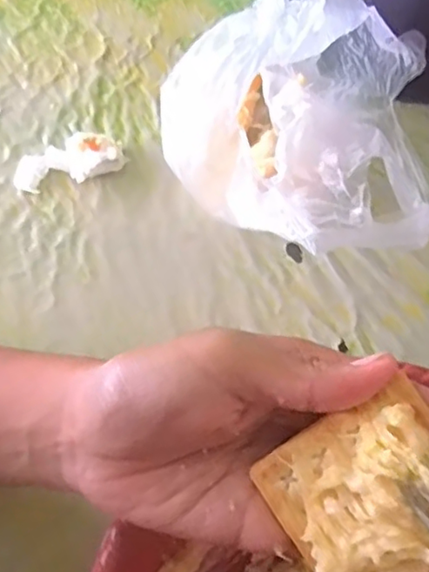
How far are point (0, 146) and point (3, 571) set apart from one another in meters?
0.270

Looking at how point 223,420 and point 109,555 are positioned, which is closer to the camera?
point 223,420

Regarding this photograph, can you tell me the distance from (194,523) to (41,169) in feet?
0.897

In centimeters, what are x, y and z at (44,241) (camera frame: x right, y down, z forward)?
(-10.8, -2.8, 38.5)

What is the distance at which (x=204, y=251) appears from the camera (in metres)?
0.383

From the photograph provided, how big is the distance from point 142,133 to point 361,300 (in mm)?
194

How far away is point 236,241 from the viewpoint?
0.383 meters

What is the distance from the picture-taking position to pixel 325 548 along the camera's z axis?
0.662 feet

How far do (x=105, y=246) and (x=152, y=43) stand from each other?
18.9 centimetres

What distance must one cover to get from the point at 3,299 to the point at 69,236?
5.7 cm

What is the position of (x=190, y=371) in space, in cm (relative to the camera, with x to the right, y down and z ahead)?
(-0.8, 2.8, 19.9)

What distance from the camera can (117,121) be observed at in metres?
0.433

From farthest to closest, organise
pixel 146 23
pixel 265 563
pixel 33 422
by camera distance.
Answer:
pixel 146 23
pixel 265 563
pixel 33 422

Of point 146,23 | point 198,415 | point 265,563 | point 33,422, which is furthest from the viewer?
point 146,23

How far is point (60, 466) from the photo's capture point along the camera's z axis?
234 mm

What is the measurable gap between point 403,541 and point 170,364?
0.091 meters

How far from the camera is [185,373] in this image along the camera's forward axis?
19.9cm

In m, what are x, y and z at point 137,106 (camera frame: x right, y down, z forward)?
(-0.057, -0.132, 0.439)

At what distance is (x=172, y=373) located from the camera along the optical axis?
199 mm

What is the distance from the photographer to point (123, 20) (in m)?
0.481

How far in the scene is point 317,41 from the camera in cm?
32.4

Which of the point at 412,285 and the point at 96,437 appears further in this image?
the point at 412,285

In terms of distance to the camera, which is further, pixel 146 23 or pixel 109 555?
pixel 146 23
